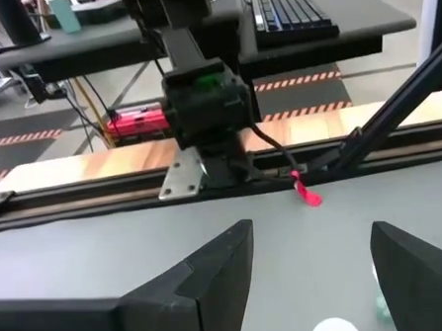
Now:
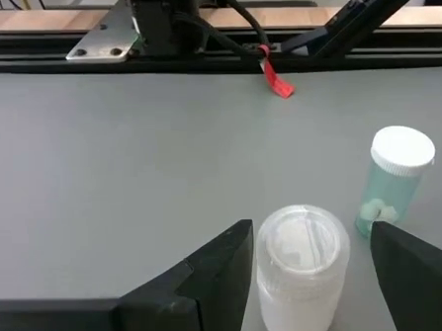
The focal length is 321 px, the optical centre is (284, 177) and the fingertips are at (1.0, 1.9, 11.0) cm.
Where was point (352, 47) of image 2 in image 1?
[363, 157]
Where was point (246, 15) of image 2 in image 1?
[275, 144]
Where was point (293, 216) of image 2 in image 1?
[324, 320]
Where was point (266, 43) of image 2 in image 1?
[296, 167]
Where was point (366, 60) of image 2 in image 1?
[375, 167]
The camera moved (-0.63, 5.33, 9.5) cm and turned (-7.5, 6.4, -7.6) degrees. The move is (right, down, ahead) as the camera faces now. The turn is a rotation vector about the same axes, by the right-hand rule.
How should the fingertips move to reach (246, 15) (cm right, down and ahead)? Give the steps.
Same point in image 1: (275, 144)
Lens distortion: small
Corrected for the turn = (275, 144) rotated by (7.5, -6.4, 7.6) degrees = (246, 97)
Disparity in y = 97 − 15 = 82 px
Pixels from centre = 97 − 177 = -80 px
Depth = (focal length × move down − pixels from centre × move ahead) / disparity = (321 × 5.33 − (-80) × 9.5) / 82 = (1710.93 − (-760)) / 82 = 2470.93 / 82 = 30.1 cm
Right of the camera ≈ -3.6 cm
Down from the camera ≈ -15.4 cm
Offset = (right, down, depth) − fingertips = (-3.6, -15.4, 30.1) − (1.0, 1.9, 11.0) = (-4.6, -17.3, 19.1) cm
Between the fingers? no
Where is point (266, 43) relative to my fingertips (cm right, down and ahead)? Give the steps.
Same point in image 1: (296, 167)
Lens distortion: small
Corrected for the turn = (296, 167) rotated by (7.5, -6.4, 7.6) degrees = (264, 124)
Disparity in y = 124 − 43 = 81 px
Pixels from centre = 124 − 177 = -53 px
Depth = (focal length × move down − pixels from centre × move ahead) / disparity = (321 × 5.33 − (-53) × 9.5) / 81 = (1710.93 − (-503.5)) / 81 = 2214.43 / 81 = 27.3 cm
Right of the camera = (x − centre x) × depth / focal length = (266 − 284) × 27.3 / 321 = -1.5 cm
Down from the camera = (y − centre y) × depth / focal length = (43 − 177) × 27.3 / 321 = -11.4 cm
Offset = (right, down, depth) − fingertips = (-1.5, -11.4, 27.3) − (1.0, 1.9, 11.0) = (-2.5, -13.3, 16.3) cm
Between the fingers? no
